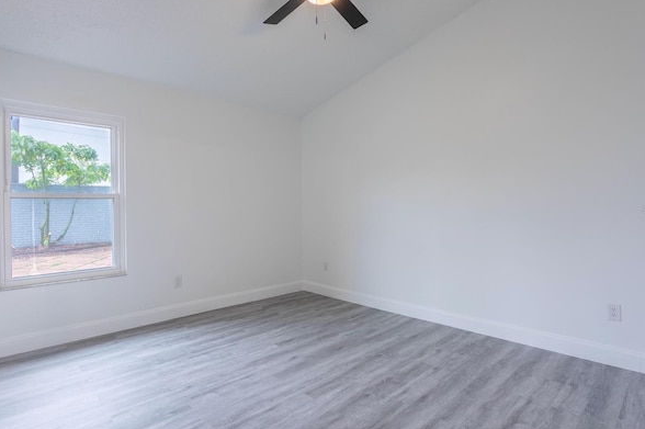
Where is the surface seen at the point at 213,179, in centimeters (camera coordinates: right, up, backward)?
(-126, 41, -413)

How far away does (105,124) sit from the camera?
344 centimetres

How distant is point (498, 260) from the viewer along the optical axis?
3229 mm

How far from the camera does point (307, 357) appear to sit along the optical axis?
287 centimetres

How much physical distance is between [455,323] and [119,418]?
2865mm

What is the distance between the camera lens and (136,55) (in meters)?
3.14

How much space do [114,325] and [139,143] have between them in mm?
1778

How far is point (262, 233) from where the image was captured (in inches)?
182

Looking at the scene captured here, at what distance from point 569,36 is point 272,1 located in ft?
7.94

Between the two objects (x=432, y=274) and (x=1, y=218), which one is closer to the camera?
(x=1, y=218)

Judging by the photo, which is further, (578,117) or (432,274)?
(432,274)

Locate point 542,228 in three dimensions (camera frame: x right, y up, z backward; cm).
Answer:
(187, -12, -297)

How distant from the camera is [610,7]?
2615 mm

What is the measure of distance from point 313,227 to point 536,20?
333cm

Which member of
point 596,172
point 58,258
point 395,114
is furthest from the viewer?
point 395,114

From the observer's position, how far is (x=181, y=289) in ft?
12.8

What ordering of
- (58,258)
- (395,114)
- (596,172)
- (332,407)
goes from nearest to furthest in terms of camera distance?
(332,407) → (596,172) → (58,258) → (395,114)

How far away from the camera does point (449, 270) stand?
3.55 metres

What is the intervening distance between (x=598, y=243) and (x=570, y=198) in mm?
395

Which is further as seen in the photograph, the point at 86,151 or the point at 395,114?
the point at 395,114

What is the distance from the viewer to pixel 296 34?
3.28 m

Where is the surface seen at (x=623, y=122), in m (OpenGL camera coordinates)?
(2.25, 0.69, -2.59)

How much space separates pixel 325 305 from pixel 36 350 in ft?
8.96
